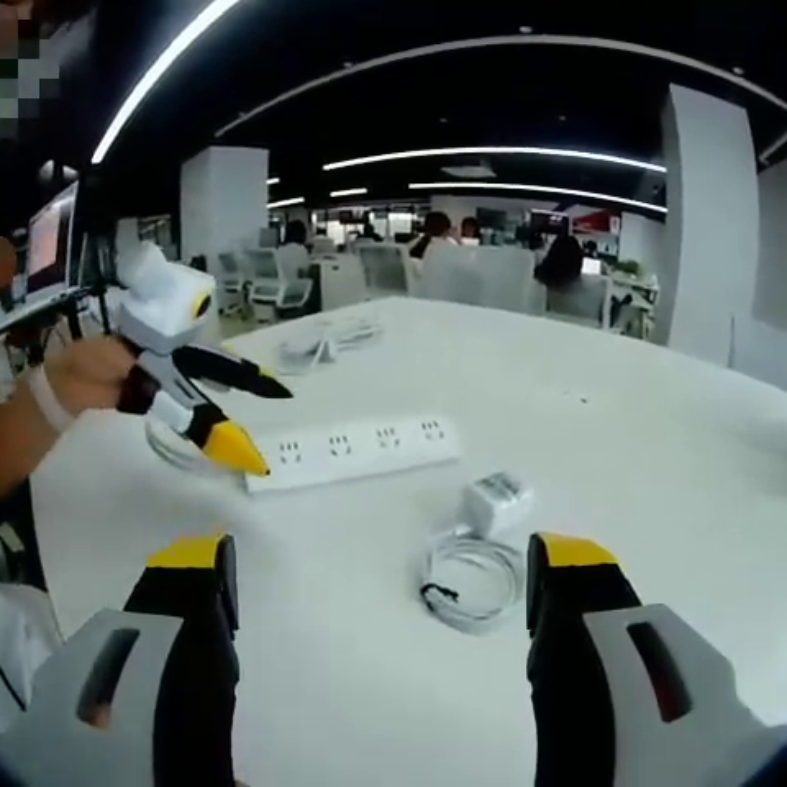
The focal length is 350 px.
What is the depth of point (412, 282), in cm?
191.0
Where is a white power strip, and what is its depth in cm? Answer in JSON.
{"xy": [304, 458], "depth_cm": 29.3}
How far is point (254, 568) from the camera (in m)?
0.210
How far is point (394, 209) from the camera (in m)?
4.660
